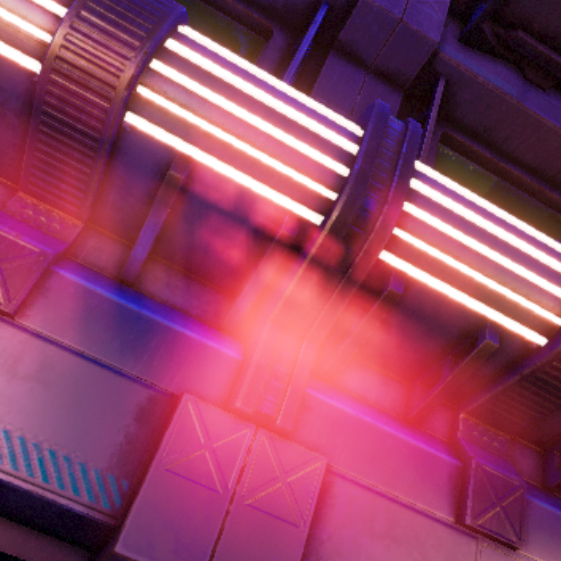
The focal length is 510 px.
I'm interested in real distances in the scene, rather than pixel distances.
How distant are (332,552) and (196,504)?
32.5 inches

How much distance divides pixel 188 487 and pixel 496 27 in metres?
5.18

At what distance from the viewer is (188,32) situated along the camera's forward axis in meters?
2.64

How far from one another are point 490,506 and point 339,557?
1.00 m

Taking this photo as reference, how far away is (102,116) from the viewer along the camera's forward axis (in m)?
2.49

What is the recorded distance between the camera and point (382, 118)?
112 inches

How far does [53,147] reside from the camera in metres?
2.67

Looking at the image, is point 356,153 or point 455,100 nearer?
point 356,153

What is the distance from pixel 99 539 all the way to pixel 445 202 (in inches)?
100

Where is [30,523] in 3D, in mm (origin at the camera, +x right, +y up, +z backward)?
(-1293, -1245, -2741)

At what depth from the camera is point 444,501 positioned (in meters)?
3.14

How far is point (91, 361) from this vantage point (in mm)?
2698

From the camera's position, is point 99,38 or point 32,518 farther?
point 32,518

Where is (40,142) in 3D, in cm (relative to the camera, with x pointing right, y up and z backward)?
(-128, 75, -267)

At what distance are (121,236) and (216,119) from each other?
3.34 ft

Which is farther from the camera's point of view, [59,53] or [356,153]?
[356,153]

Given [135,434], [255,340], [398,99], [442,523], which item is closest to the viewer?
[135,434]

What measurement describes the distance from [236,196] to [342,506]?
1813mm

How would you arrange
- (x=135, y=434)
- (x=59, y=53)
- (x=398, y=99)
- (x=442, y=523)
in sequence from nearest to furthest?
1. (x=59, y=53)
2. (x=135, y=434)
3. (x=442, y=523)
4. (x=398, y=99)

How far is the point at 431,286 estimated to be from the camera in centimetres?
295

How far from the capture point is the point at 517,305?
9.71ft

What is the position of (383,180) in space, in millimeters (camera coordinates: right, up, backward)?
(563, 555, -2736)

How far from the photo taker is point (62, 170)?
2.77m
